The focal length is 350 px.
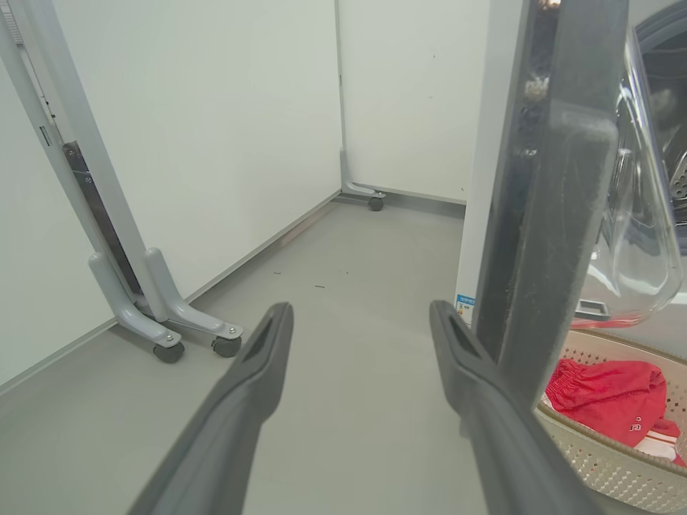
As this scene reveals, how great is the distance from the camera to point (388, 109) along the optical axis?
3.768ft

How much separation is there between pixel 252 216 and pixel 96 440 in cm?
60.3

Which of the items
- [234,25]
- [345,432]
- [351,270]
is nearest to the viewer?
[345,432]

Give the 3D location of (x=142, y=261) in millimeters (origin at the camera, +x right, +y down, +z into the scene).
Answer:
(-423, 9, 748)

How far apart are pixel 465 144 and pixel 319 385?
2.736 feet

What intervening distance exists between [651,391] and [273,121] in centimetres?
98.5

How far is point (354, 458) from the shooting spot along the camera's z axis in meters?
0.536

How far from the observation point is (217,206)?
33.99 inches

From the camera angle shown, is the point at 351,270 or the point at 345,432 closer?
the point at 345,432

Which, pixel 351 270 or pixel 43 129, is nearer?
pixel 43 129

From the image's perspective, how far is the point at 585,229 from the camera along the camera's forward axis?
5.15 inches

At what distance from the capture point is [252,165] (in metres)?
0.925

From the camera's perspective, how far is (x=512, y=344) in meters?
0.154

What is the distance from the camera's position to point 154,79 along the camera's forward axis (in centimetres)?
66.9

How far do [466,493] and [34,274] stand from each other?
2.737 ft

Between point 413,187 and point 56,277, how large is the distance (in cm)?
101.6

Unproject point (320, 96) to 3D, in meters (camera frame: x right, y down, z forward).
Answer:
(-0.067, -0.503, 1.114)

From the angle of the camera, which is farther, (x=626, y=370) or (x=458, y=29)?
(x=458, y=29)

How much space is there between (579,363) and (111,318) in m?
0.957

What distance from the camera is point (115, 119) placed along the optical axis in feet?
2.074

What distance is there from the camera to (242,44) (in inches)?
31.96

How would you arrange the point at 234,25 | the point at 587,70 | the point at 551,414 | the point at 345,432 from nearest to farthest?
1. the point at 587,70
2. the point at 551,414
3. the point at 345,432
4. the point at 234,25

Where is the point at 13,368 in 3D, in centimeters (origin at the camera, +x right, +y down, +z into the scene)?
(-62.5, 20.9, 64.6)
